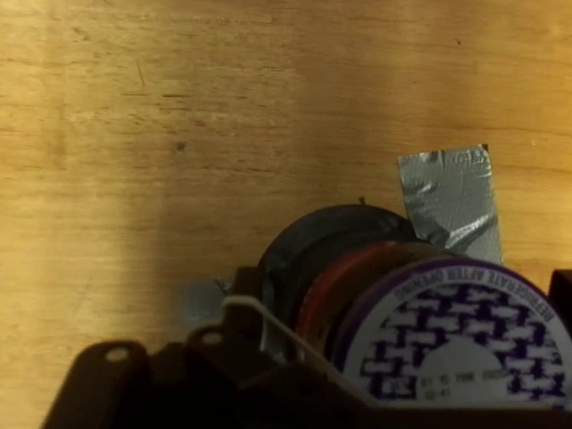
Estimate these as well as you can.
camera-to-spot at x=49, y=242 distance: 252 millimetres.
nearer item, the spot at x=465, y=30 vs the spot at x=571, y=403: The spot at x=571, y=403.
the spot at x=40, y=268 to the spot at x=57, y=237 straight line: 16 millimetres.
real distance the spot at x=228, y=189 to the spot at x=499, y=250: 143 millimetres.
distance between the spot at x=465, y=30 and the spot at x=49, y=242: 228 millimetres.
estimated depth of the spot at x=57, y=237: 252 millimetres.
